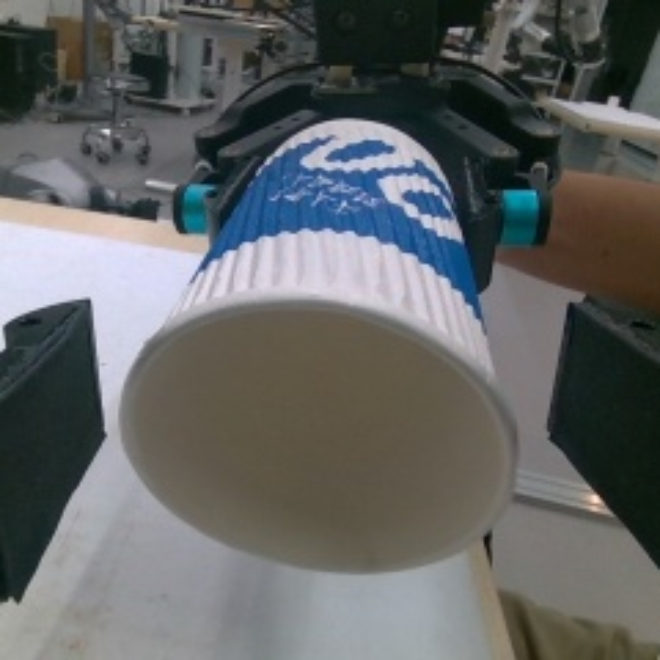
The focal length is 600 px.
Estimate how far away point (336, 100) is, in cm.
20.9
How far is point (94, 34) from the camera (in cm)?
391.0
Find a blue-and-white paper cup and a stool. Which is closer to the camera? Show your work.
Blue-and-white paper cup: at (317, 430), depth ≈ 9.5 cm
Stool: at (103, 138), depth ≈ 327.9 cm
Depths: 9.5 < 327.9
Closer to the camera: blue-and-white paper cup
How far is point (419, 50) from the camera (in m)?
0.20
